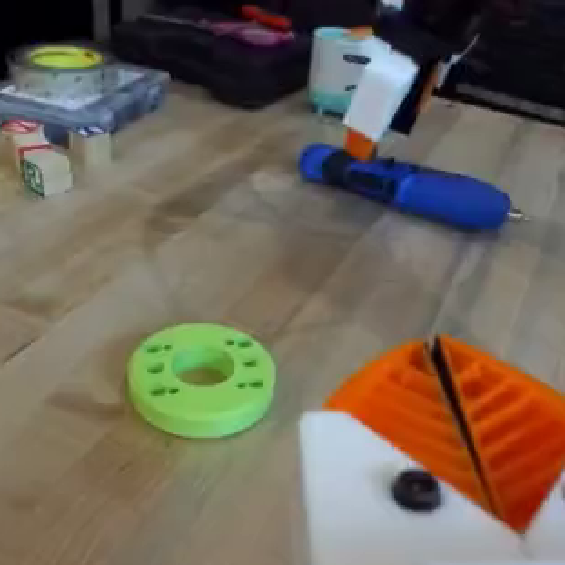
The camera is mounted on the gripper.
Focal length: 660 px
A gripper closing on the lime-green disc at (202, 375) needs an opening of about 9 centimeters.
